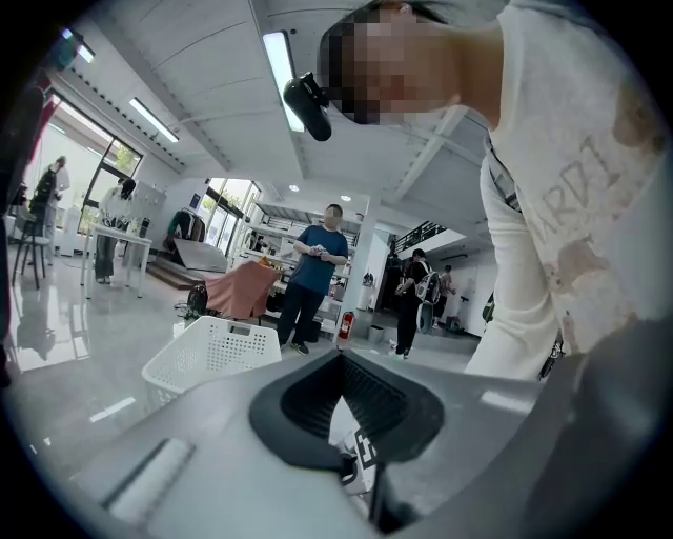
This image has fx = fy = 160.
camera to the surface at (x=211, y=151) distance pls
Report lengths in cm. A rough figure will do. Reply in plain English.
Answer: Estimated at 224 cm.
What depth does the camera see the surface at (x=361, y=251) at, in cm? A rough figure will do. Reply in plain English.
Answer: Around 277 cm.
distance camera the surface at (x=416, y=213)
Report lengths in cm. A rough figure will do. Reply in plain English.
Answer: I'd estimate 299 cm.
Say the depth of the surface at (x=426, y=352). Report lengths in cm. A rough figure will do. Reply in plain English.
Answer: About 269 cm.
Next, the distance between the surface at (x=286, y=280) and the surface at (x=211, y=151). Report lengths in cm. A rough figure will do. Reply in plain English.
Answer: About 314 cm apart.
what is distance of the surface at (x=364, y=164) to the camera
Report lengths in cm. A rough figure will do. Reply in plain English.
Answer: Depth: 240 cm.
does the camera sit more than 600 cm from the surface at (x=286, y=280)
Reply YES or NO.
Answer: NO
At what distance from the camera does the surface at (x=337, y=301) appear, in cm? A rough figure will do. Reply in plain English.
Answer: Roughly 230 cm.
